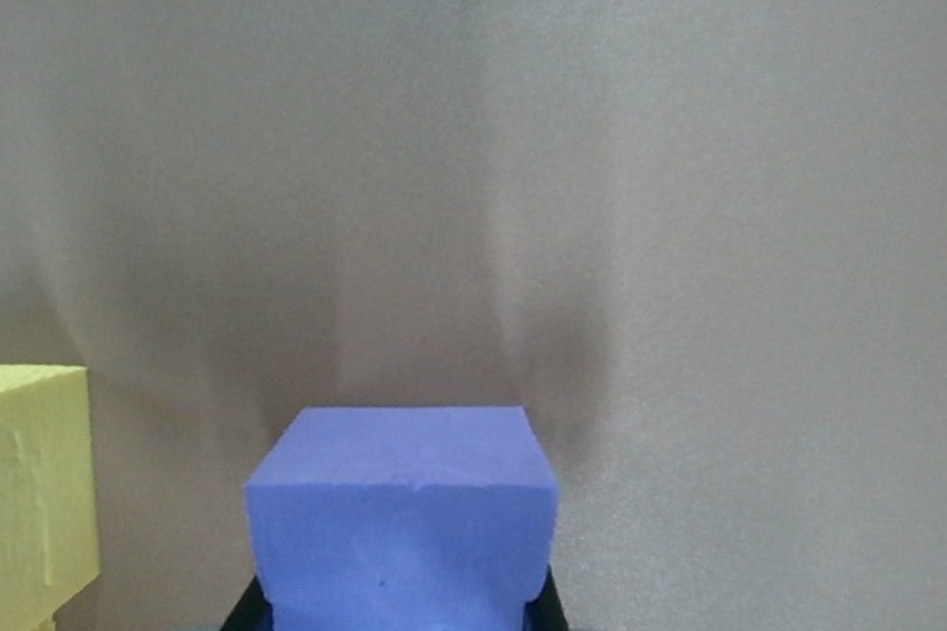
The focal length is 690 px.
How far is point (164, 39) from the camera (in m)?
0.177
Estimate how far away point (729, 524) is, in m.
0.188
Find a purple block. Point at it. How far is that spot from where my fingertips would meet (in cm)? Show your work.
Where the fingertips would meet: at (405, 620), depth: about 16.4 cm
Purple block: at (404, 520), depth: about 12.8 cm
Forward = object depth - fingertip depth = 12.8 - 16.4 = -3.6 cm
Right of the fingertips: about 0.2 cm
Down from the fingertips: about -3.2 cm
Straight-line distance = sqrt(forward^2 + right^2 + down^2) = sqrt((-3.6)^2 + 0.2^2 + (-3.2)^2) = 4.8 cm
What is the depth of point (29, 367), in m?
0.189
